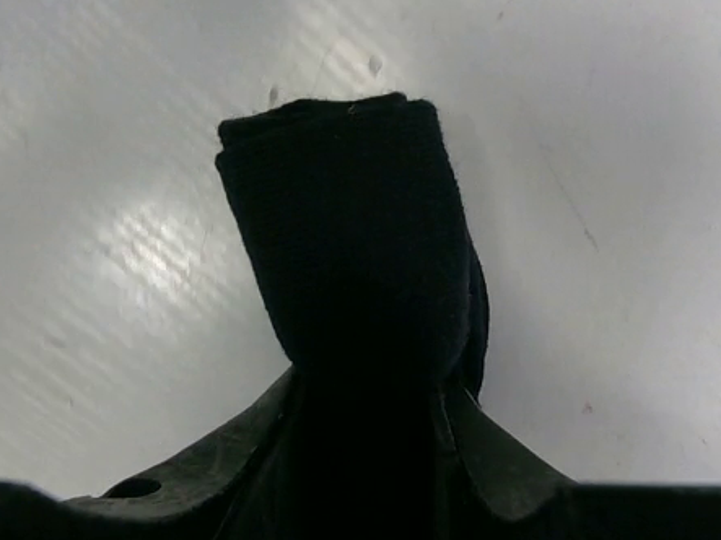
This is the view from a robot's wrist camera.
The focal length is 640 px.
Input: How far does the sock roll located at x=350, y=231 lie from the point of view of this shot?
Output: roughly 11.1 centimetres
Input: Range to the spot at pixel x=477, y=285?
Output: roughly 14.9 centimetres
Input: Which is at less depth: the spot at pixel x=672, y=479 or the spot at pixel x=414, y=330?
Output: the spot at pixel x=414, y=330
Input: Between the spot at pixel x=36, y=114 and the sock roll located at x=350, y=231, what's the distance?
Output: roughly 8.5 centimetres
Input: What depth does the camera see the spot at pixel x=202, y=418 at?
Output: roughly 15.7 centimetres
